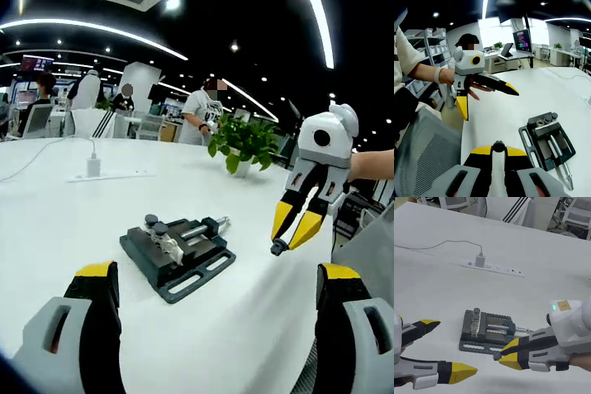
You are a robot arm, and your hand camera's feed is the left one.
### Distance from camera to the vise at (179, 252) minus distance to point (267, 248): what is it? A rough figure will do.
-0.13m

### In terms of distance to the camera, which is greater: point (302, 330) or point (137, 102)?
point (137, 102)

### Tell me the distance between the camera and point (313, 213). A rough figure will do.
0.16m

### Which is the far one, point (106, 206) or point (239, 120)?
point (239, 120)

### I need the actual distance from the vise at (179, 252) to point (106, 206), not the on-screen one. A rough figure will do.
0.21m

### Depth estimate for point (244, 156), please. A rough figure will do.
0.75m

